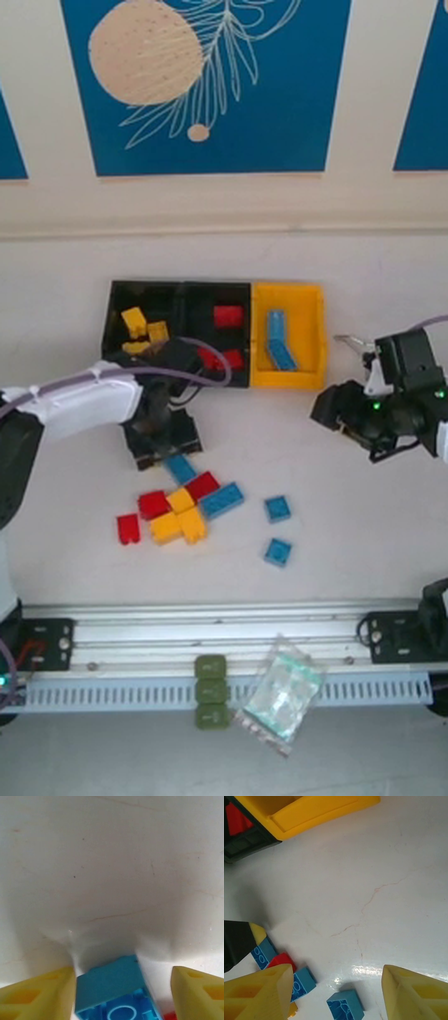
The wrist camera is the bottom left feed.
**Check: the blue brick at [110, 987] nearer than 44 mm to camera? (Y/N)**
N

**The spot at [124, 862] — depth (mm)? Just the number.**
74

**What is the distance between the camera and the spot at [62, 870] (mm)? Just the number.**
73

